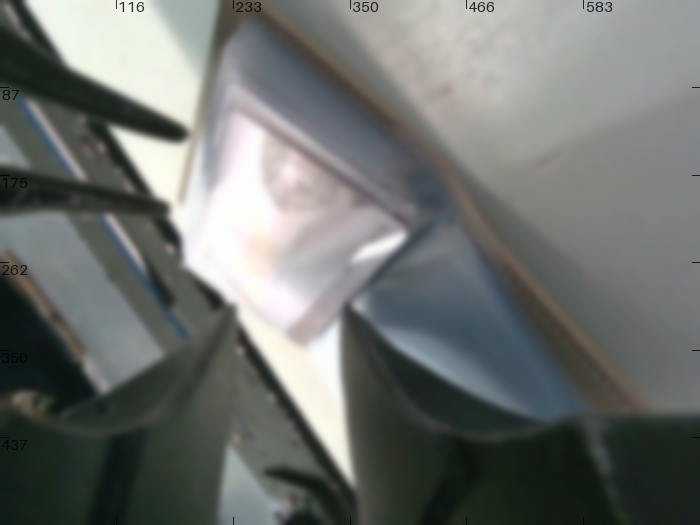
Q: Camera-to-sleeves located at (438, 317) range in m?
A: 0.127 meters
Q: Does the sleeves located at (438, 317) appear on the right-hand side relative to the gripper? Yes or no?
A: yes
